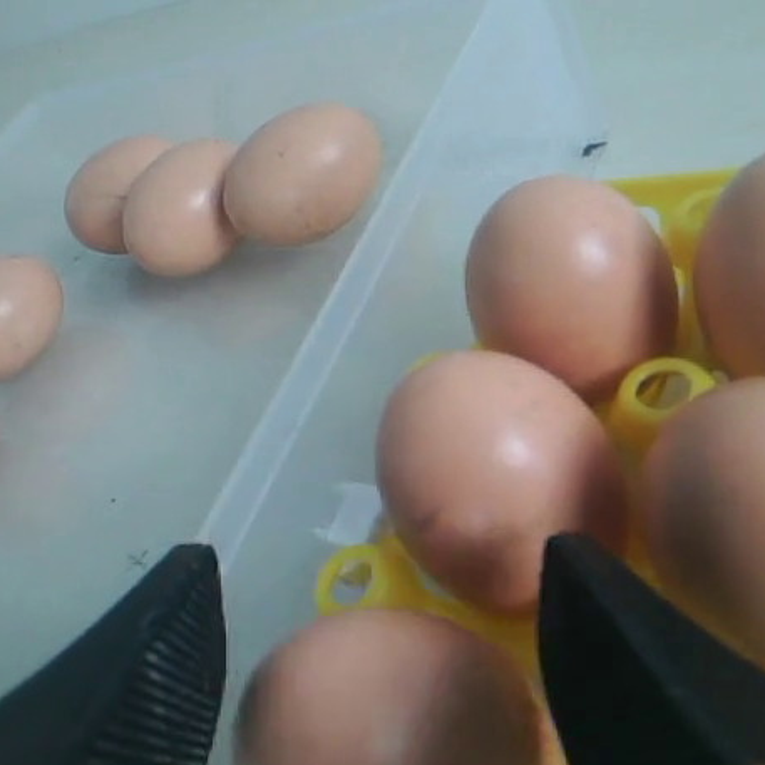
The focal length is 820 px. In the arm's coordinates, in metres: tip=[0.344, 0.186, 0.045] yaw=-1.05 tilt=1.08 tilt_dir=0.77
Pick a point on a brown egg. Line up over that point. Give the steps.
Brown egg: pixel (496, 461)
Where the gripper would land: (380, 602)
Error right in the image ≈ 0.020 m
Error up in the image ≈ 0.020 m
Image right, in the arm's axes = (cos(yaw), sin(yaw)) = (cos(-1.05), sin(-1.05)) = (0.498, -0.867)
Image up, in the arm's axes = (-sin(yaw), cos(yaw)) = (0.867, 0.498)
Move = error right × image right + error up × image up = 0.020 × (0.498, -0.867) + 0.020 × (0.867, 0.498) = (0.027, -0.007) m
New position = tip + move = (0.344, 0.186) + (0.027, -0.007) = (0.371, 0.179) m
Length of the move = √(0.027² + (-0.007)²) = 0.028 m
Lined up before moving (within 0.02 m)? 0.028 ≥ 0.02, so no
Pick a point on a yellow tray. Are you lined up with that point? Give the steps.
Yellow tray: pixel (377, 569)
Where the gripper would land: (380, 602)
Error right in the image ≈ -0.012 m
Error up in the image ≈ 0.018 m
Image right, in the arm's axes = (cos(yaw), sin(yaw)) = (cos(-1.05), sin(-1.05)) = (0.498, -0.867)
Image up, in the arm's axes = (-sin(yaw), cos(yaw)) = (0.867, 0.498)
Move = error right × image right + error up × image up = -0.012 × (0.498, -0.867) + 0.018 × (0.867, 0.498) = (0.010, 0.019) m
New position = tip + move = (0.344, 0.186) + (0.010, 0.019) = (0.354, 0.205) m
Length of the move = √(0.010² + 0.019²) = 0.021 m
Lined up (within 0.02 m)? 0.021 ≥ 0.02, so no
